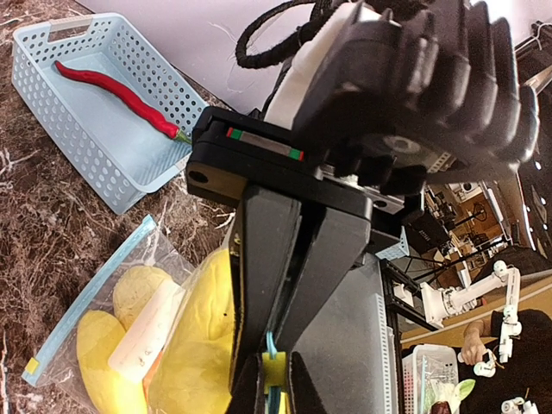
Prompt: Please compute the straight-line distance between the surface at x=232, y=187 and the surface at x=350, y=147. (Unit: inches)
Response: 2.2 inches

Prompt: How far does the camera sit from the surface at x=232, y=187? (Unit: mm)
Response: 110 millimetres

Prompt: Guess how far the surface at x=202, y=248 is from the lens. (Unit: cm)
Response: 41.5 centimetres

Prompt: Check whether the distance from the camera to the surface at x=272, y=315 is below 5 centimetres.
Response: Nope

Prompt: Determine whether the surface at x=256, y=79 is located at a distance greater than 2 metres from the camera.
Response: Nope

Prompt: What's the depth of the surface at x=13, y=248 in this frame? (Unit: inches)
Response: 8.9 inches

